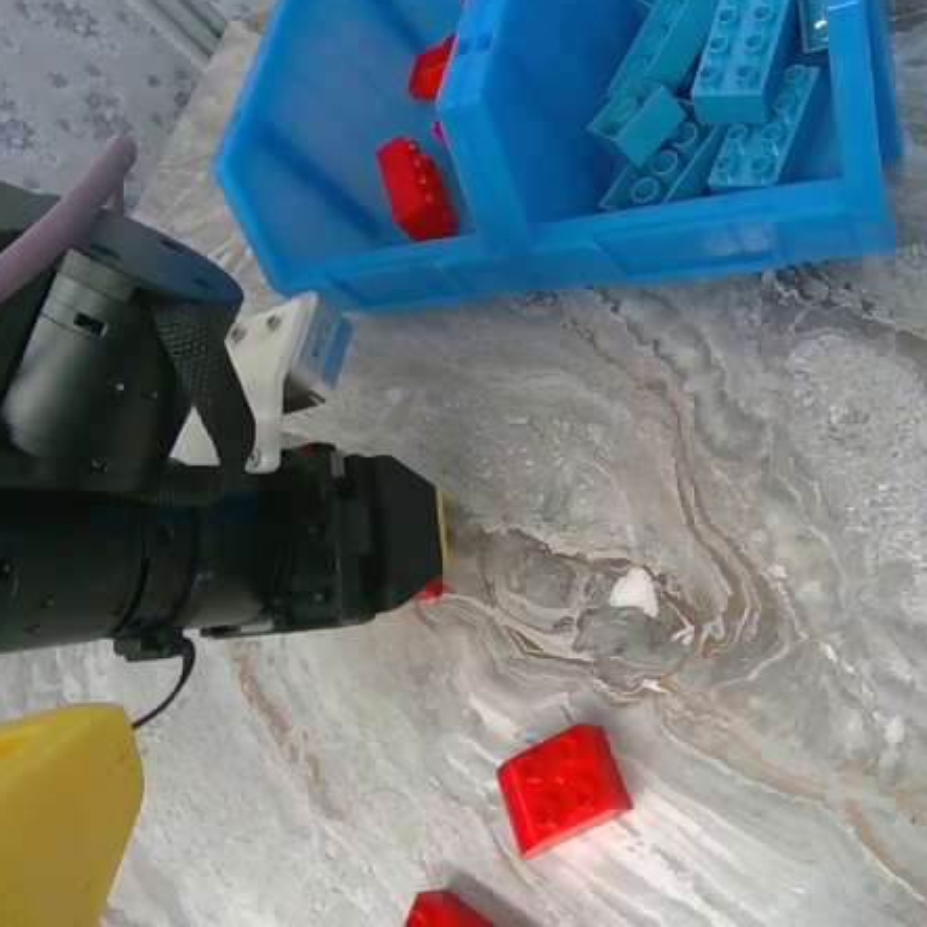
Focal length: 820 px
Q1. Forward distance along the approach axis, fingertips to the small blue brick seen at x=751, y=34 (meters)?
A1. approx. 0.318m

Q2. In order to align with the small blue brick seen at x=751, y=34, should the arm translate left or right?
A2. right

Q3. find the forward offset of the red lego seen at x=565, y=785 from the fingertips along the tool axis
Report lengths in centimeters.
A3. approx. 14.2cm

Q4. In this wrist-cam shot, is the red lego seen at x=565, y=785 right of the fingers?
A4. yes

